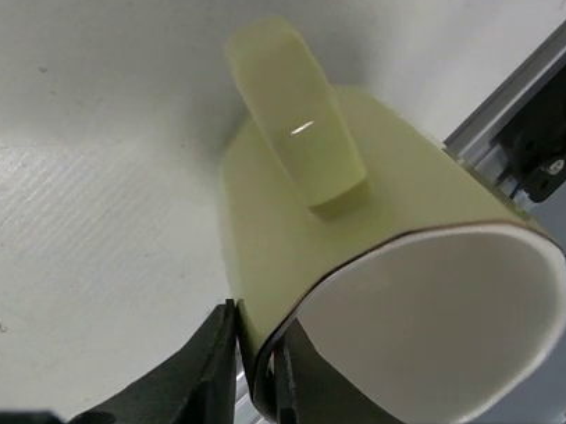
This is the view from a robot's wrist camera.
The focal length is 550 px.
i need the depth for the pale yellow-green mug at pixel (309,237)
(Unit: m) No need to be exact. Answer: Approximately 0.14 m
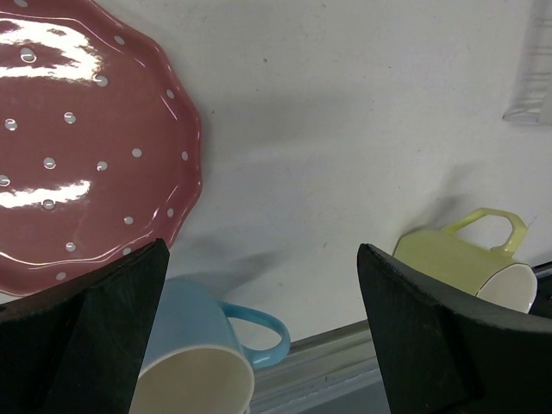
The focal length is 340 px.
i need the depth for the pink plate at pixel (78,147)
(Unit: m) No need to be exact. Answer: Approximately 0.23 m
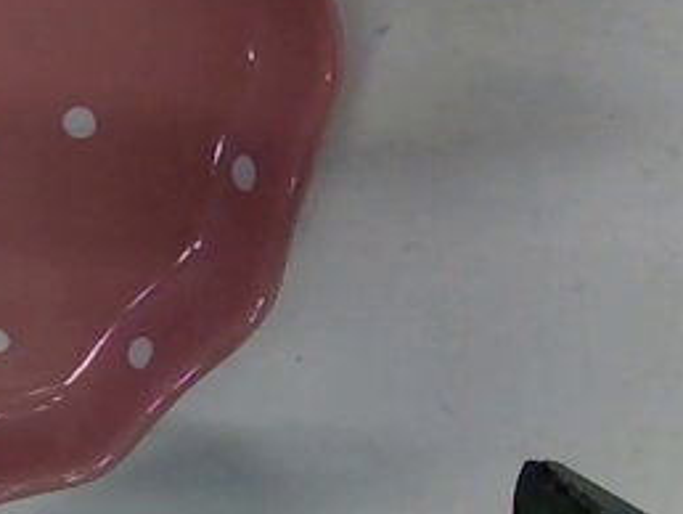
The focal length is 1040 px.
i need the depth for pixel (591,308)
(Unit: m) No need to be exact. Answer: Approximately 0.26 m
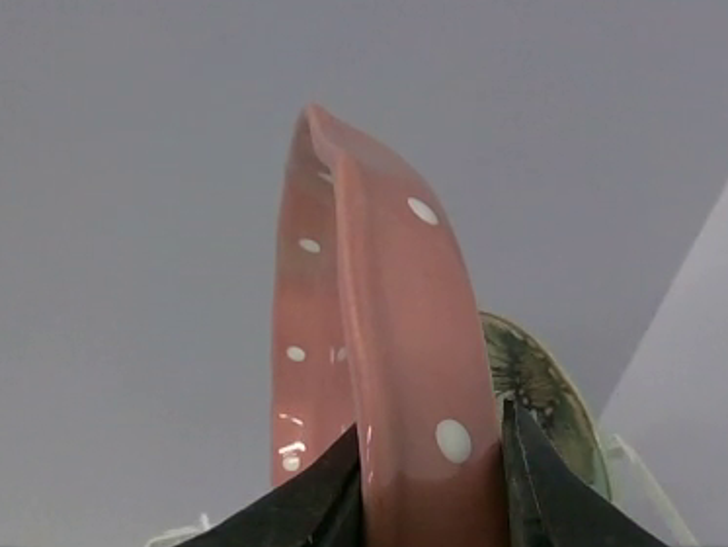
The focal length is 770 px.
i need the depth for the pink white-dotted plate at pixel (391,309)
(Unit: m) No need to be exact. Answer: Approximately 0.12 m
